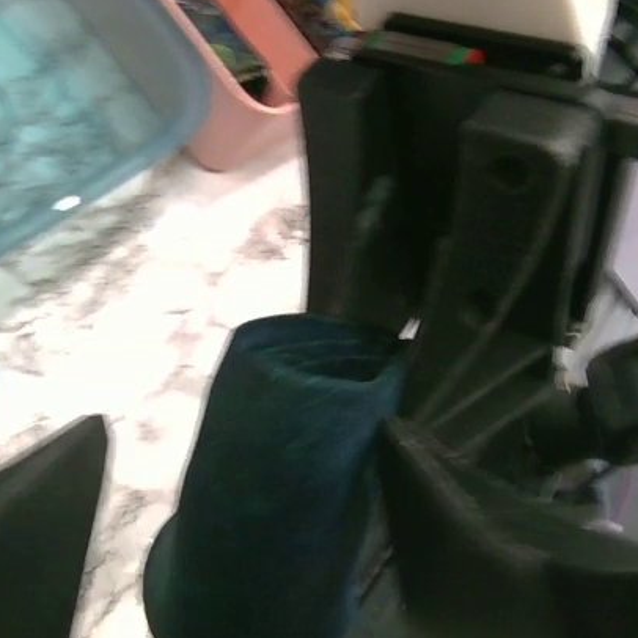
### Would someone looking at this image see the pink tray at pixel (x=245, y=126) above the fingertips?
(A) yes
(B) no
(A) yes

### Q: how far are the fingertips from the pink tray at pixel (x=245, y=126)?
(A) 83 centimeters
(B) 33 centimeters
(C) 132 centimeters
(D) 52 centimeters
(B) 33 centimeters

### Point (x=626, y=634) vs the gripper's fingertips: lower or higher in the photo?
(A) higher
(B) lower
(B) lower

